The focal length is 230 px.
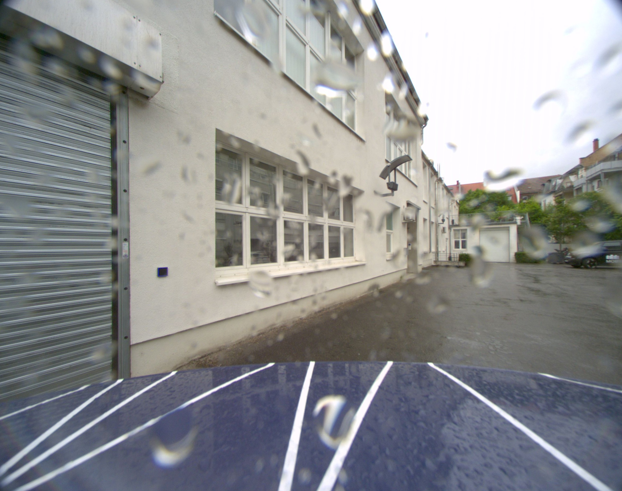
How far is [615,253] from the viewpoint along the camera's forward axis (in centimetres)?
1493

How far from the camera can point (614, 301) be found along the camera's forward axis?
21.8ft

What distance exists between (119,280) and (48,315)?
526mm

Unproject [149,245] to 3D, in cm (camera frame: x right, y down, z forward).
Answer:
(-177, 0, 254)

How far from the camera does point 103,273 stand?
2.22m

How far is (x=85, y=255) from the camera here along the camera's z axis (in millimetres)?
2119

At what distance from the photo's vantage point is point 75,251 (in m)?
2.07

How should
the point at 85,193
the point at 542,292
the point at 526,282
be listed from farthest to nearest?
the point at 526,282 → the point at 542,292 → the point at 85,193

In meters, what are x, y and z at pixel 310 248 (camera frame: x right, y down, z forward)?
(0.00, 0.13, 9.28)

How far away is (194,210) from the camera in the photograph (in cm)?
293

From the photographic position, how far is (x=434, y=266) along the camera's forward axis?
1666 cm

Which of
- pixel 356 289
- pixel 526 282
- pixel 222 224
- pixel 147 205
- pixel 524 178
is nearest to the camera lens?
pixel 147 205

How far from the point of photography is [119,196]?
2332 mm

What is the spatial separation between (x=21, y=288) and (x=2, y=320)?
0.81 feet

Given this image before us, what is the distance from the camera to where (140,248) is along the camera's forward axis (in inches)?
97.1

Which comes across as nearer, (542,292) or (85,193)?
(85,193)

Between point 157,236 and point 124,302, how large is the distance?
75 centimetres

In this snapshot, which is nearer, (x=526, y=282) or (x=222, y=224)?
(x=222, y=224)

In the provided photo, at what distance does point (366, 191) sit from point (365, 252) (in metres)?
1.81

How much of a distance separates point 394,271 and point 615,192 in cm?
3225

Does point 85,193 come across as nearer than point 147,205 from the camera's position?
Yes

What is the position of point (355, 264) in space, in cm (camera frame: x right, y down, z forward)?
(137, 59, 704)

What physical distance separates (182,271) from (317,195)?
4033 mm
